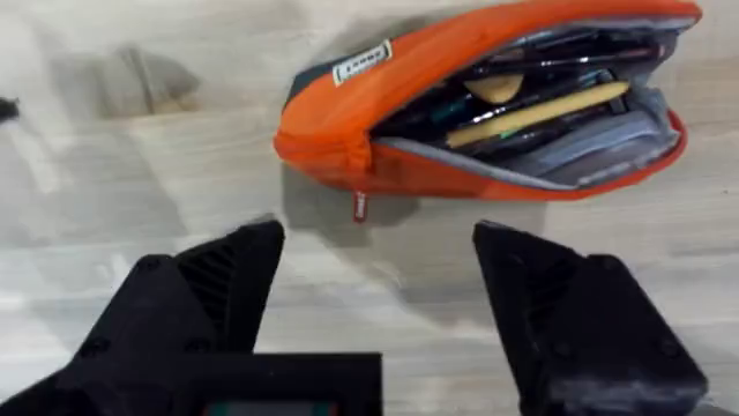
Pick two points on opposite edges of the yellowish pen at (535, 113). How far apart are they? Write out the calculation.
Actual size ≈ 11.3 cm
Endpoints: (447, 141), (630, 85)
Size in the image = sqrt((630 - 447)^2 + (141 - 85)^2) = 191 px
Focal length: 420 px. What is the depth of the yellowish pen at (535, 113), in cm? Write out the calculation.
Depth = focal length * actual size / size in the image = 420 * 11.3 / 191 = 24.8 cm
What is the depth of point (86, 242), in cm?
33.0
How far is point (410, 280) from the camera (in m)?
0.33
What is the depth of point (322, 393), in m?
0.11
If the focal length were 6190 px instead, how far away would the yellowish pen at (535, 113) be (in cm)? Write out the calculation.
Depth = focal length * actual size / size in the image = 6190 * 11.3 / 191 = 366.2 cm
